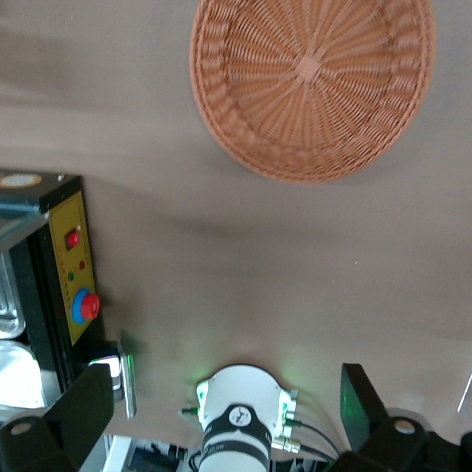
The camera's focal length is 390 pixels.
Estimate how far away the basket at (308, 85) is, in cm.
48.1
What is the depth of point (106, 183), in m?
0.61
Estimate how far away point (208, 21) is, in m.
0.46
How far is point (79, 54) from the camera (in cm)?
53.0
